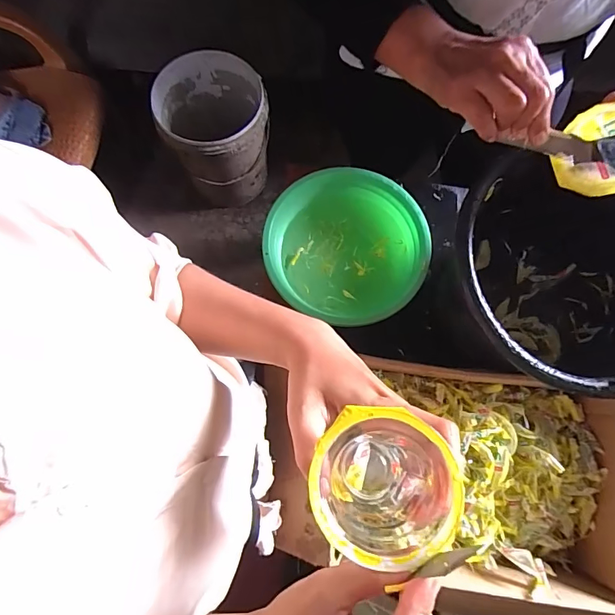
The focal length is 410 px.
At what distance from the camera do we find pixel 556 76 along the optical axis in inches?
20.74

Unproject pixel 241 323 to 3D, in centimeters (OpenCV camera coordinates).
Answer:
(-5.0, 1.2, 31.7)

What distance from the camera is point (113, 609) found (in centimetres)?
21.4

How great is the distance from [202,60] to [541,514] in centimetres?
127.2

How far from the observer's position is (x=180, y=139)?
3.521 feet

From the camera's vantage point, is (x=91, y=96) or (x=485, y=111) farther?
(x=91, y=96)

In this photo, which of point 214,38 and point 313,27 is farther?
point 214,38

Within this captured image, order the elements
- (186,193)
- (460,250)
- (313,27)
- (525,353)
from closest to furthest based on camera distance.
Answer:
(525,353) < (460,250) < (313,27) < (186,193)

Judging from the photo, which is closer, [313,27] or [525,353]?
[525,353]

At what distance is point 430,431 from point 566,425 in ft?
1.39

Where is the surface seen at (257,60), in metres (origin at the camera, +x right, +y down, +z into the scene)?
(-0.149, -0.730, 1.223)

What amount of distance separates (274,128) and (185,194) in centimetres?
38.4

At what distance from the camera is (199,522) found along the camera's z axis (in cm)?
27.2

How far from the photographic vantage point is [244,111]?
1.31 metres

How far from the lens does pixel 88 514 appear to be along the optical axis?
20.8 centimetres

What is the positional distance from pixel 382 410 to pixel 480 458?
1.108 ft

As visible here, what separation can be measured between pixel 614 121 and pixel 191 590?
48.1 cm

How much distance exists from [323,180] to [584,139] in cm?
33.3

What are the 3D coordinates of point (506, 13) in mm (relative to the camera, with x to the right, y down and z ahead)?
(199, -294, 413)

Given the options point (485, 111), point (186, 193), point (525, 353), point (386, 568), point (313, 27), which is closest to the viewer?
point (386, 568)

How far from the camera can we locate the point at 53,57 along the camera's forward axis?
114.1 centimetres

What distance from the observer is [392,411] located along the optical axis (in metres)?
0.22

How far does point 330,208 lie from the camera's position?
0.64m
